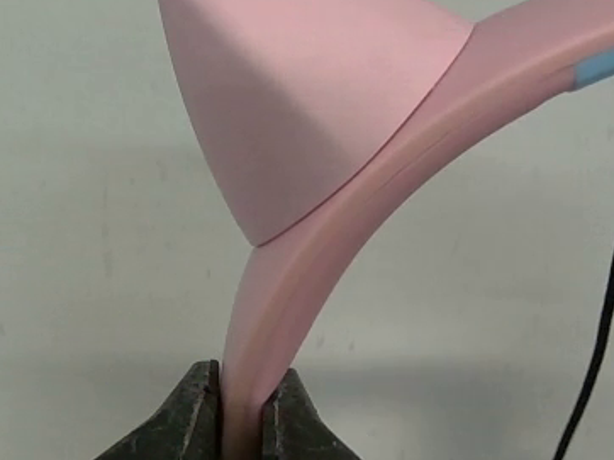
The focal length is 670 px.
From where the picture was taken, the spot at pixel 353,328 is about 14 inches away.
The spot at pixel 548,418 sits 14 inches from the camera.
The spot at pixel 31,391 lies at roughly 13 inches from the camera.
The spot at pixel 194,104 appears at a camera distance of 5 inches.
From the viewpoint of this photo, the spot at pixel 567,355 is 14 inches away.
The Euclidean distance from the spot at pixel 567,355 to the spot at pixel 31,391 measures 11 inches.
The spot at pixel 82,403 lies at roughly 13 inches from the camera.
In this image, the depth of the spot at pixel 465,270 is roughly 15 inches.
